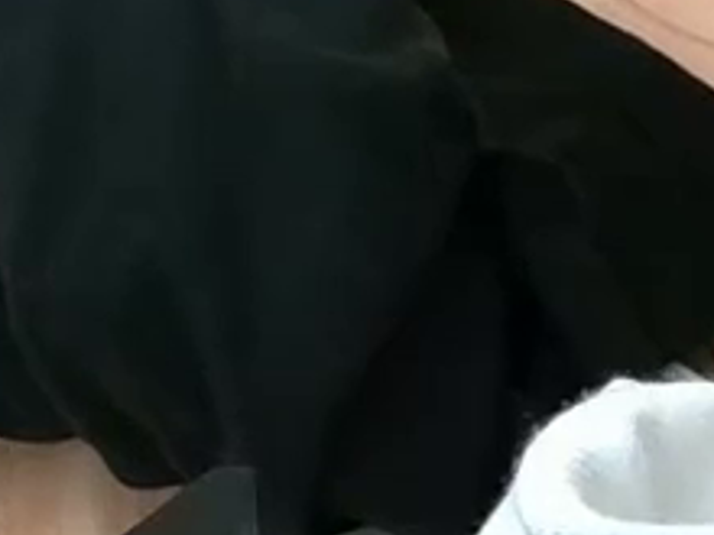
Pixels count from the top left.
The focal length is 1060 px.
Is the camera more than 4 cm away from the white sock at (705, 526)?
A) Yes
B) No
A
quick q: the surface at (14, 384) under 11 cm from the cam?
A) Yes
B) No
B
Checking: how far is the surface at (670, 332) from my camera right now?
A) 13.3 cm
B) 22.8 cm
B
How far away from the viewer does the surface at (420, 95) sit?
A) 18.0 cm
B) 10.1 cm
A
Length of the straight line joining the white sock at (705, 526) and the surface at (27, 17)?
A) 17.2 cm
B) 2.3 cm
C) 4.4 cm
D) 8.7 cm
A
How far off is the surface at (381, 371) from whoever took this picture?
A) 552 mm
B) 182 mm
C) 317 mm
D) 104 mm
B
